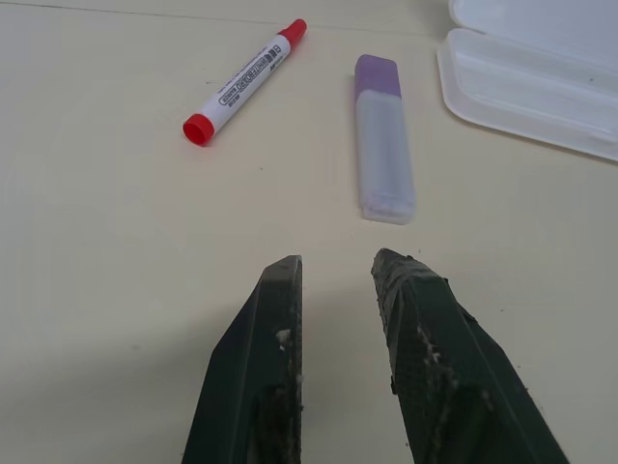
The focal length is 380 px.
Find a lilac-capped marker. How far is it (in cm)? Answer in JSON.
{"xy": [383, 136], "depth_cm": 20.3}
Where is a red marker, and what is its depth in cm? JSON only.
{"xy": [242, 80], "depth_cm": 20.5}
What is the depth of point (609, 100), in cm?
30.3
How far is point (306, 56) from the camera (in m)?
0.252
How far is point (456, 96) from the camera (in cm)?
25.0
